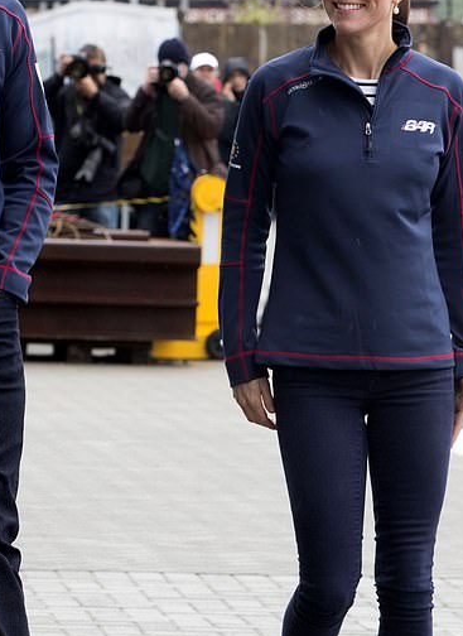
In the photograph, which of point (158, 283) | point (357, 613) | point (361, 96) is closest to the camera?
point (361, 96)

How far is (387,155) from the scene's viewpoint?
4.93m

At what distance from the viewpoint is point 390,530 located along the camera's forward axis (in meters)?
4.97

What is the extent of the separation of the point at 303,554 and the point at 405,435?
1.12 feet

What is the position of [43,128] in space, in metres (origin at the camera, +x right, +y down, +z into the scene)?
(-0.40, -0.41, 4.98)

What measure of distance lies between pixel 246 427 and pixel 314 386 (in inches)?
323

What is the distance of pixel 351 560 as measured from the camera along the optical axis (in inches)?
196

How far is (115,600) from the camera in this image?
7716mm

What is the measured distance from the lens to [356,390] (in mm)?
4953

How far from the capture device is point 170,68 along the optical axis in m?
17.5

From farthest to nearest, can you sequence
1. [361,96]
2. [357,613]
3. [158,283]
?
[158,283], [357,613], [361,96]

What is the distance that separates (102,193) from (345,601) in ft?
45.3

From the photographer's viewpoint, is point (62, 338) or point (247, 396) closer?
point (247, 396)

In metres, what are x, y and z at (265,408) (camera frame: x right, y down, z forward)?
(0.08, 0.20, 5.12)

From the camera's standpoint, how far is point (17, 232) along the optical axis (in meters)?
4.88

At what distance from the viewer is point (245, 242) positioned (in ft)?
16.9

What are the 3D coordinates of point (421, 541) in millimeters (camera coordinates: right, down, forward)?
(407, 478, 4956)

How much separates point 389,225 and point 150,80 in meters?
12.8

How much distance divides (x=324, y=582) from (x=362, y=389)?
420 mm

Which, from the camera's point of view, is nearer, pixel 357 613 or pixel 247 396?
pixel 247 396

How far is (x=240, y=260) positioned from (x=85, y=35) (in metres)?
20.2

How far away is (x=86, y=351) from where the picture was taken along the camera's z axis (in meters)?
16.8

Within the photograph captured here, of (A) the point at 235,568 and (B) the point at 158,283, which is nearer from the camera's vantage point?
(A) the point at 235,568
